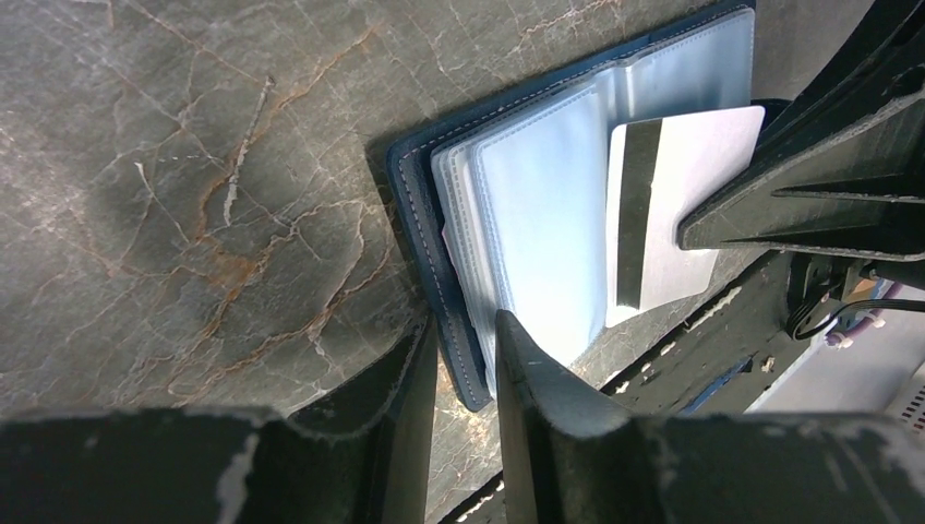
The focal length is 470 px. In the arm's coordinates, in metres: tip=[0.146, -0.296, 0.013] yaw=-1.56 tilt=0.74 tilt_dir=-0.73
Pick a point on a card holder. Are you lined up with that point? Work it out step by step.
Card holder: at (409, 171)
Going straight down, the gripper lands at: (463, 322)
Error right in the image ~ -0.016 m
Error up in the image ~ 0.049 m
Image right, in the arm's axes = (cos(yaw), sin(yaw)) = (cos(-1.56), sin(-1.56)) = (0.011, -1.000)
Image up, in the arm's axes = (-sin(yaw), cos(yaw)) = (1.000, 0.011)
Move = error right * image right + error up * image up = -0.016 * (0.011, -1.000) + 0.049 * (1.000, 0.011) = (0.049, 0.017) m
New position = tip + move = (0.146, -0.296) + (0.049, 0.017) = (0.195, -0.279) m
Distance to move = sqrt(0.049**2 + 0.017**2) = 0.052 m
Lined up (within 0.02 m)? 0.052 >= 0.02, so no
